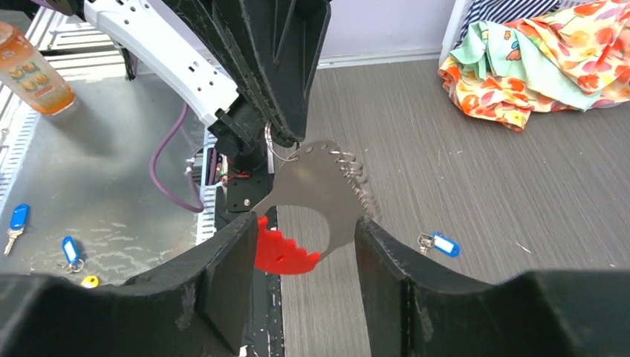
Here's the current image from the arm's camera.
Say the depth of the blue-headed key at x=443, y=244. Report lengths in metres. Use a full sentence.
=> The camera sees the blue-headed key at x=443, y=244 at a depth of 0.488 m.
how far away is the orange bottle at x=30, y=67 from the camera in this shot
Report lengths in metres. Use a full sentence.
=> The range from the camera to the orange bottle at x=30, y=67 is 0.553 m.
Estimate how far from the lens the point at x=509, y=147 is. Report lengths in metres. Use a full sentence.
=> Measured from the camera, the point at x=509, y=147 is 0.575 m away.
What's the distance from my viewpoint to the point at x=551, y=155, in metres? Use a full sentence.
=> The depth of the point at x=551, y=155 is 0.565 m.
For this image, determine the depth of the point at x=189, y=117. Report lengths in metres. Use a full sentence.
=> The camera is separated from the point at x=189, y=117 by 0.631 m.
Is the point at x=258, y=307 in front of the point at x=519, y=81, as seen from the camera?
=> Yes
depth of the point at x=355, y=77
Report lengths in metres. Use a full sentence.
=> The z-distance from the camera to the point at x=355, y=77 is 0.672 m.
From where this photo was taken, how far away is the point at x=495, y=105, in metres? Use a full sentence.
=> The camera depth at the point at x=495, y=105 is 0.579 m.
